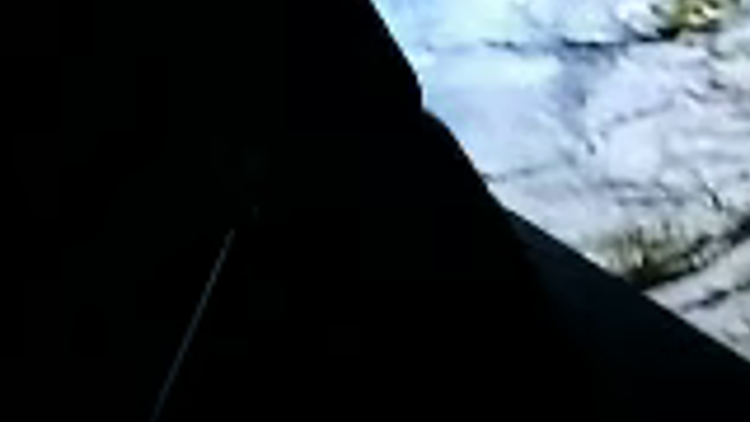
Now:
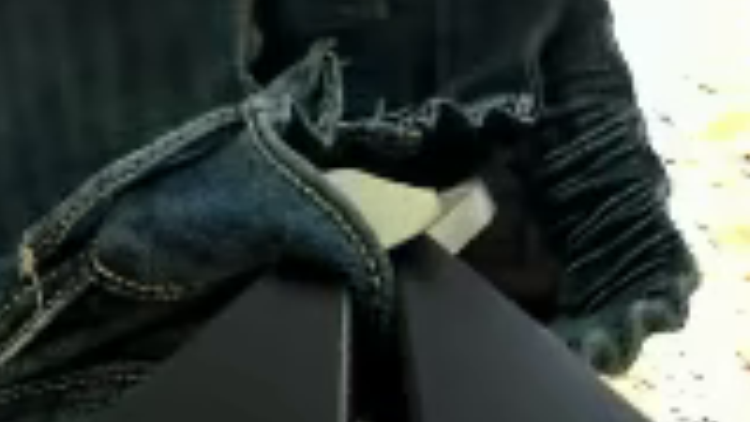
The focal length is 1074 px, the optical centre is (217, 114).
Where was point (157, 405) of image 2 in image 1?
on the gripper
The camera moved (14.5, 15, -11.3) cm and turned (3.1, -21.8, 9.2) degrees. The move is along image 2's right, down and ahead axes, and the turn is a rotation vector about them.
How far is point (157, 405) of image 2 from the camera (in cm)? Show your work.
Same point in image 1: it moves with the camera, so can't triangulate
Depth ≈ 11.1 cm
